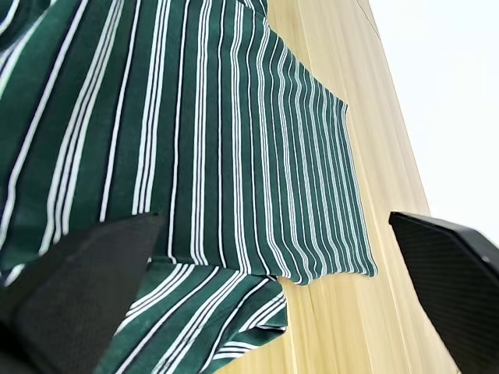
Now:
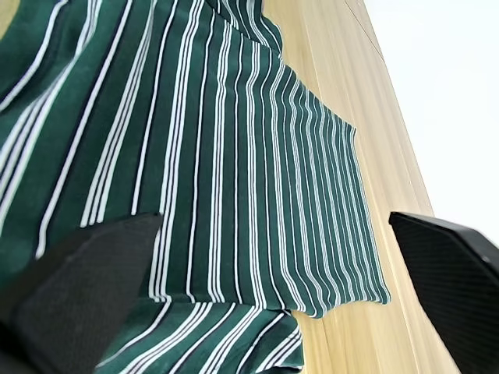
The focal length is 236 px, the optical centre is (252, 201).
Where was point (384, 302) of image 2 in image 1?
[371, 275]
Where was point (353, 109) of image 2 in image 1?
[346, 84]
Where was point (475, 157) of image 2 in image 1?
[468, 136]
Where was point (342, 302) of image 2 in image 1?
[329, 272]
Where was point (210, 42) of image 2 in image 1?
[189, 2]
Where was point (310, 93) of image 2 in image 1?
[300, 64]
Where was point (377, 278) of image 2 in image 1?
[365, 252]
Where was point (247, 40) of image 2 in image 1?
[230, 1]
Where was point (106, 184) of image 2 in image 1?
[78, 143]
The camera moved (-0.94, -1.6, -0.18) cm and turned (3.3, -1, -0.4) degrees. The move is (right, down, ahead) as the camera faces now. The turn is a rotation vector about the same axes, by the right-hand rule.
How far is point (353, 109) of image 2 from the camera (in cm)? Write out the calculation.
Same point in image 1: (346, 84)
Lens distortion: small
With the camera's turn undone = (346, 84) rotated by (-3.3, 1, 0.4) degrees = (349, 100)
Parallax in y = 100 - 109 = -9 px, too small to triangulate
Depth by eye ≈ 47.4 cm
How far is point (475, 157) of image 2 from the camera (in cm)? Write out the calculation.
Same point in image 1: (468, 136)
Lens distortion: small
With the camera's turn undone = (468, 136) rotated by (-3.3, 1, 0.4) degrees = (473, 151)
Parallax in y = 151 - 157 = -6 px, too small to triangulate
Depth by eye ≈ 61.3 cm
